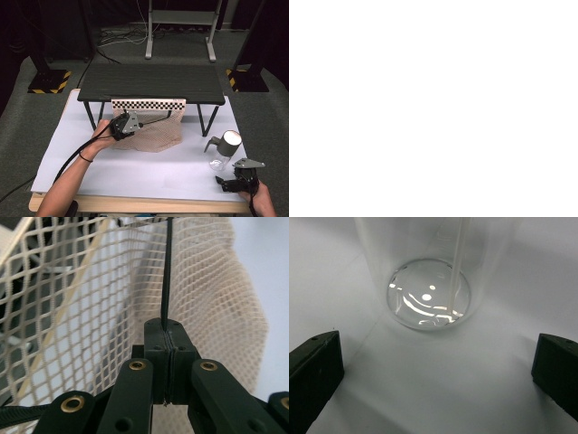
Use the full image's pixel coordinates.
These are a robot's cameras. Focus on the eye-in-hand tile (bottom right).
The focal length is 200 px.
Prompt: Pixel (x=422, y=279) — depth?
Response: I'd estimate 120 millimetres.

Prompt: Which object has the greater depth, pixel (x=355, y=365) or pixel (x=527, y=287)?
Response: Pixel (x=527, y=287), by depth.

Prompt: Please report the distance between the lens and pixel (x=401, y=387).
Response: 91 millimetres from the camera.

